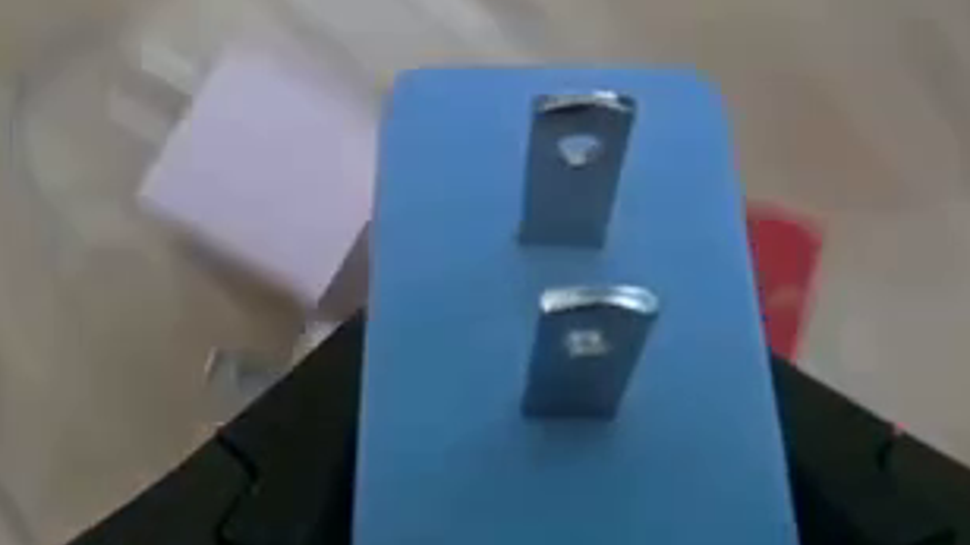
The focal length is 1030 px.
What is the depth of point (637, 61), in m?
0.26
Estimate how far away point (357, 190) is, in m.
0.21
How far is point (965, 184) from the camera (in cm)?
27.0
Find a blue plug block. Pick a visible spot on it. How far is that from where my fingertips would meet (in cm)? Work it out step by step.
Where the fingertips would meet: at (538, 351), depth ≈ 10.9 cm
Blue plug block: at (574, 543), depth ≈ 6.5 cm
Forward = object depth − fingertip depth = 6.5 − 10.9 = -4.4 cm
Right of the fingertips ≈ -0.2 cm
Down from the fingertips ≈ 0.5 cm
Straight-line distance = √(forward² + right² + down²) = √((-4.4)² + (-0.2)² + 0.5²) = 4.4 cm
